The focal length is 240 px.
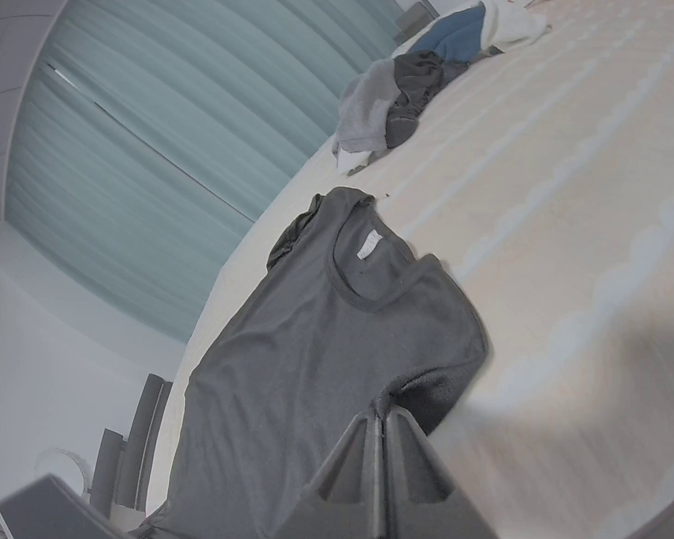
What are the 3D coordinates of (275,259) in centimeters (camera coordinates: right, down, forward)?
(-11.1, -1.8, 43.2)

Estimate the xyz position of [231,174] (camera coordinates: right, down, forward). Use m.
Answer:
(-0.713, -0.627, 1.520)

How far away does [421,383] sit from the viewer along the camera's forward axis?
100 millimetres

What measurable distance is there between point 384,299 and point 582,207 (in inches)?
5.53

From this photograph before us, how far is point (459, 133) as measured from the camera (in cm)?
23.5

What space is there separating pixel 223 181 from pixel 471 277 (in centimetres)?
175.0

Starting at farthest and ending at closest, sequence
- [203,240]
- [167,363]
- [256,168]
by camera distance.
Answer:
[167,363], [203,240], [256,168]

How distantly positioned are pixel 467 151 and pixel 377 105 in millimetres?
205

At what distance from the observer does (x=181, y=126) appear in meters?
1.302

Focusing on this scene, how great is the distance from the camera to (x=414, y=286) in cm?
15.3

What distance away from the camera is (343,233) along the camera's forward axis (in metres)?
0.279

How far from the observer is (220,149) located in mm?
1423

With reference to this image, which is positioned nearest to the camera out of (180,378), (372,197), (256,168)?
(372,197)

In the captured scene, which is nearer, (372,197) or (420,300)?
(420,300)

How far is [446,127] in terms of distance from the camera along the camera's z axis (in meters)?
0.266

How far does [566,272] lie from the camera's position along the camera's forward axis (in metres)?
0.083

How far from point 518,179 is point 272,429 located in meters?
0.288

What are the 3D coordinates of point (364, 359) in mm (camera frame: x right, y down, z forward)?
(17, 60, 151)

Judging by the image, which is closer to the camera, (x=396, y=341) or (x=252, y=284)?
(x=396, y=341)

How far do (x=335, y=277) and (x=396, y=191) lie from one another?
0.124 meters

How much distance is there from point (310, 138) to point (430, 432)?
1.649 metres

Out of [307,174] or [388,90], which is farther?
[307,174]

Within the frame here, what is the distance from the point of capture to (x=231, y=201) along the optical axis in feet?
5.296
